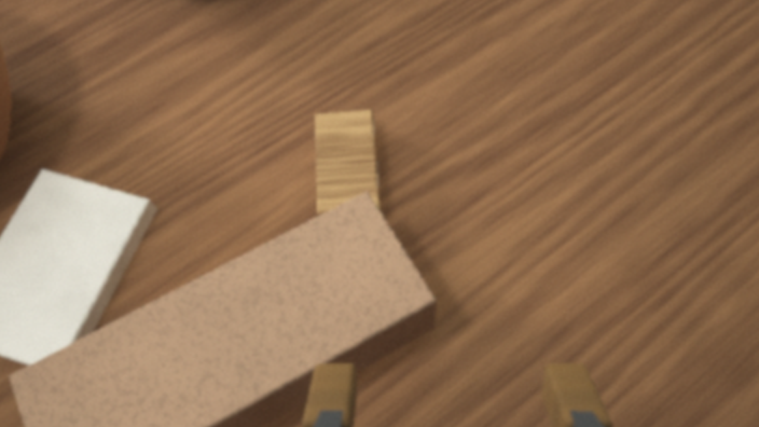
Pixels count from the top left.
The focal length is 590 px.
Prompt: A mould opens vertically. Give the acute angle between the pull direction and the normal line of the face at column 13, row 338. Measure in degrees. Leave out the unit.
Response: 0

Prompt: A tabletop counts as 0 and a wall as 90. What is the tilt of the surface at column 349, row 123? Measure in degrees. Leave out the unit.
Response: 0

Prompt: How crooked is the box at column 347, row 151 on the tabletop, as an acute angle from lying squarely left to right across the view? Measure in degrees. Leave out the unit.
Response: 86

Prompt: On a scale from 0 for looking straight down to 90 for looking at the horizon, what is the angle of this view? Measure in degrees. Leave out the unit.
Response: 27

